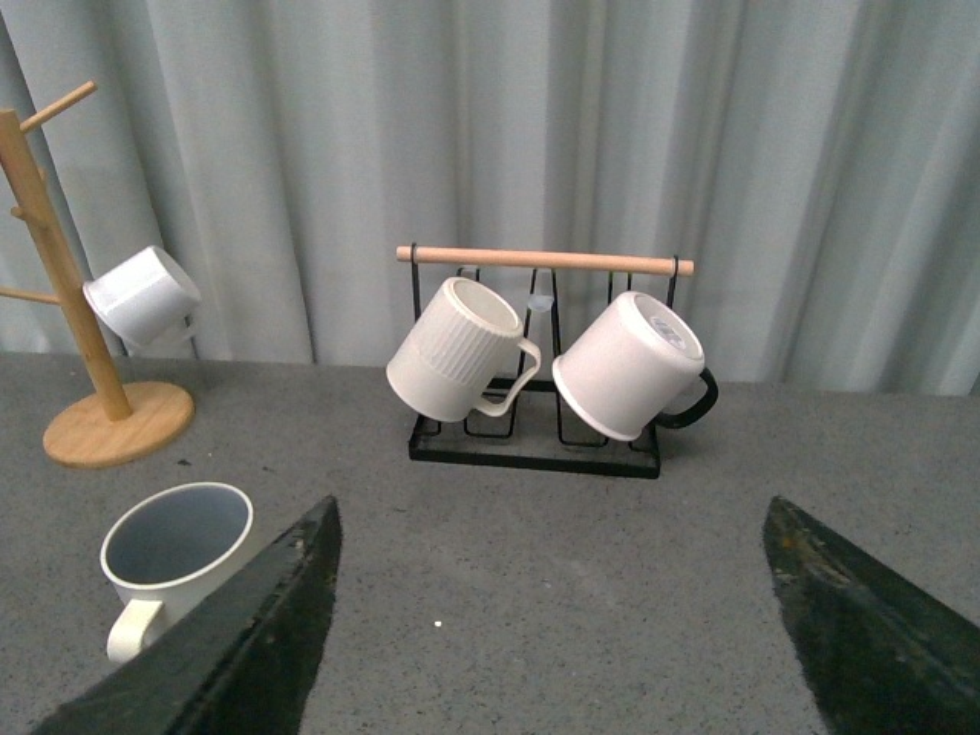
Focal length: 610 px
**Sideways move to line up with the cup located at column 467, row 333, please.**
left by 0.027m

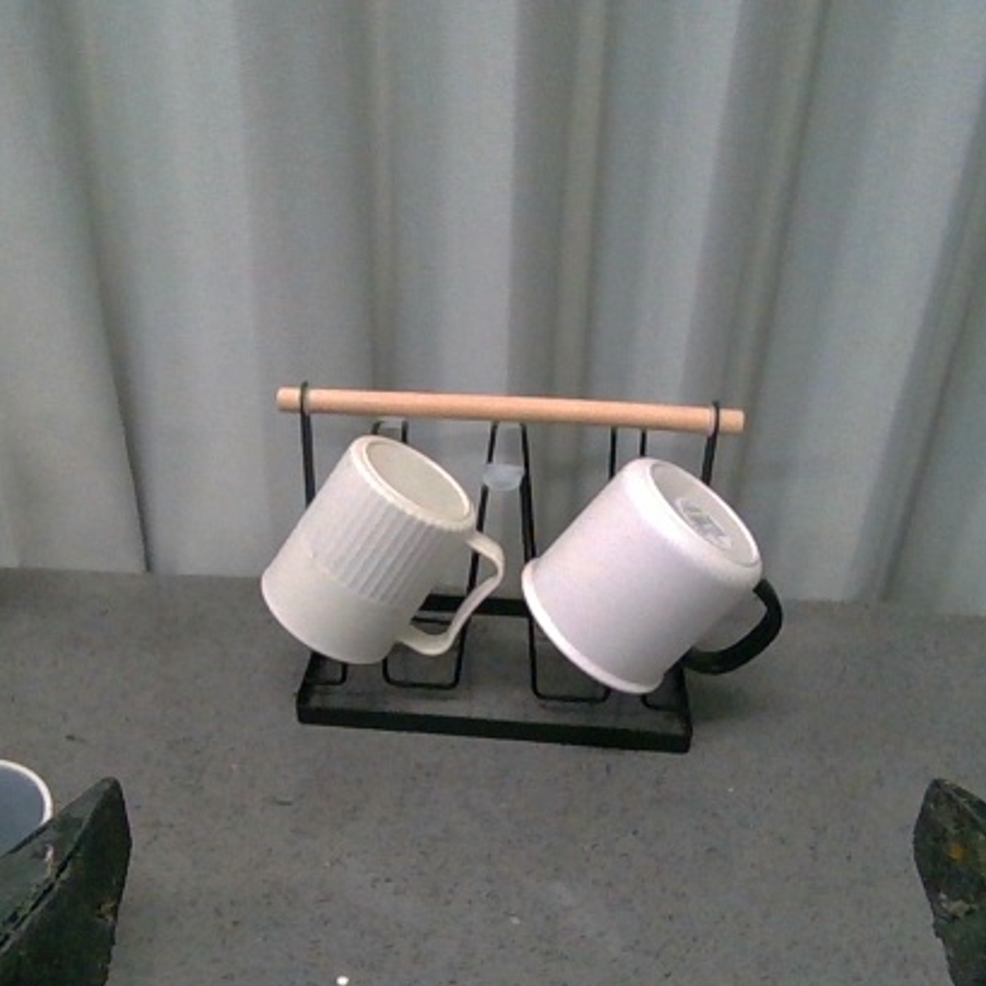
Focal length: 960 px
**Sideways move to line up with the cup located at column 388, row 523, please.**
left by 0.027m

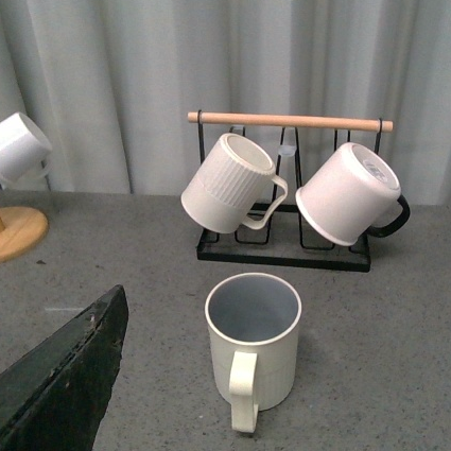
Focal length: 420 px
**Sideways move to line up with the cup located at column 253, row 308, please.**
left by 0.013m

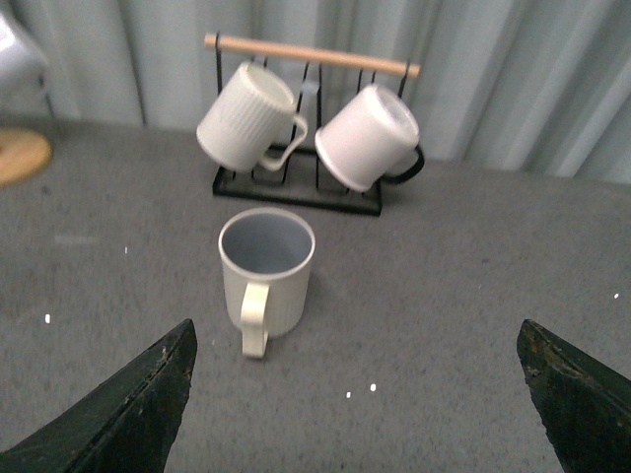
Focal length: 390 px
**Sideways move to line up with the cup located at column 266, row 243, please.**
left by 0.058m

